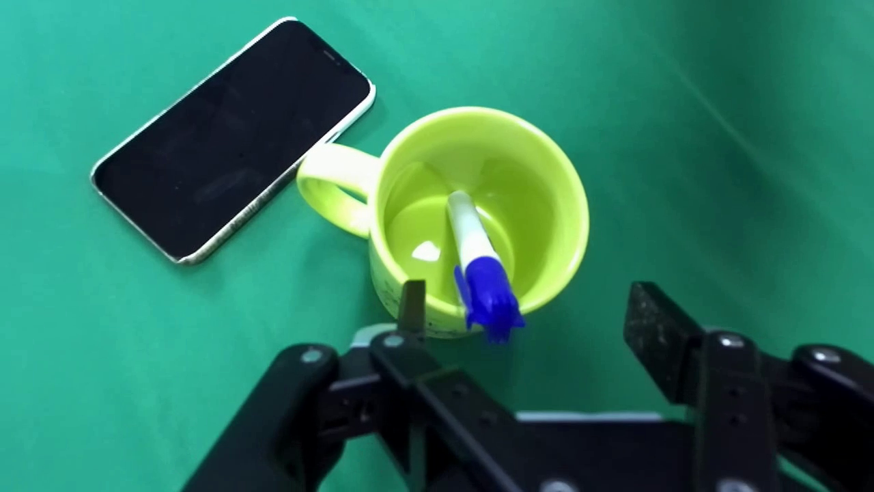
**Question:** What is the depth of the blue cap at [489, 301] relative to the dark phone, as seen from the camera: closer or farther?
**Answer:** Closer

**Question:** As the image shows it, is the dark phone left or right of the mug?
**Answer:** Left

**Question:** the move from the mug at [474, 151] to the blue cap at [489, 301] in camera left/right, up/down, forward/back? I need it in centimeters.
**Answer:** 0.0 cm to the right, 6.0 cm down, 6.5 cm back

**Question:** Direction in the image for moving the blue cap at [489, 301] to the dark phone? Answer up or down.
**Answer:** Up

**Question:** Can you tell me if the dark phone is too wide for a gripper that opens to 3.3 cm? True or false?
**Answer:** True

